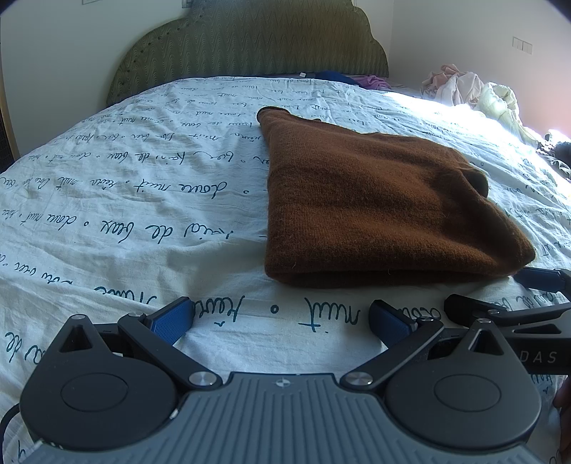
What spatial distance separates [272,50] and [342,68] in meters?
0.628

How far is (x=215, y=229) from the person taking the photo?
0.600 ft

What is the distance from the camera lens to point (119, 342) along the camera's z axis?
77 mm

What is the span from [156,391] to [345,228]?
0.407ft

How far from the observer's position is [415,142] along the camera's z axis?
25.1 centimetres

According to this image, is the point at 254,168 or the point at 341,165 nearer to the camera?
the point at 341,165

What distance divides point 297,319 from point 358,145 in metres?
0.175

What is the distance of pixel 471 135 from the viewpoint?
45.8cm

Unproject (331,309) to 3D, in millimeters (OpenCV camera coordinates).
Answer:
(27, 39, 141)

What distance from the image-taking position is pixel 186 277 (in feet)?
0.501

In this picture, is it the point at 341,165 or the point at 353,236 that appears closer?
the point at 353,236

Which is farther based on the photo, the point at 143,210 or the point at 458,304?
the point at 143,210

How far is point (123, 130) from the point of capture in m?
0.353

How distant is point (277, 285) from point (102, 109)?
3.676ft

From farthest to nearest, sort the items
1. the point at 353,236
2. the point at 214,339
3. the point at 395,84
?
the point at 395,84 > the point at 353,236 > the point at 214,339

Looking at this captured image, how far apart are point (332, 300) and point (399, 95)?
2.404 ft

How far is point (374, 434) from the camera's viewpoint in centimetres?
4.1

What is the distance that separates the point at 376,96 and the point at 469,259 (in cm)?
61.9

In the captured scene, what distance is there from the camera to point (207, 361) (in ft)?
0.364

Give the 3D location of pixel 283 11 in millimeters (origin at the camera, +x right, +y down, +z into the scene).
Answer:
(11, -1182, 1012)

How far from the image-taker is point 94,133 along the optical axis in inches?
13.46

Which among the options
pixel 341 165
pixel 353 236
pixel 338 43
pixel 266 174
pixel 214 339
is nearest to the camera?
pixel 214 339

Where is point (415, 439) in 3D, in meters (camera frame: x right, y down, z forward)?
(0.028, 0.042, 0.038)
